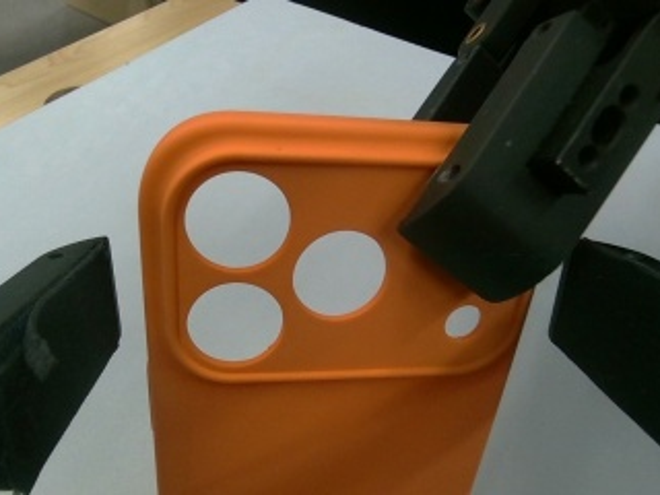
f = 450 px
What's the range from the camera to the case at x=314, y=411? From the lens, the case at x=314, y=411 is about 8.9 centimeters away.
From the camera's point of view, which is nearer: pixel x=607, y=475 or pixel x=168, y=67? The nearer to the camera, of pixel x=607, y=475 and pixel x=168, y=67, is pixel x=607, y=475.
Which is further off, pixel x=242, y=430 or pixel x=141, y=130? Between pixel x=242, y=430 and pixel x=141, y=130, the object deeper in the scene is pixel x=141, y=130.
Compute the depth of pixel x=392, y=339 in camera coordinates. Looking through the camera, pixel x=392, y=339 is about 8.3 centimeters away.
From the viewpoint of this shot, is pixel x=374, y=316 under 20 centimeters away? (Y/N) Y
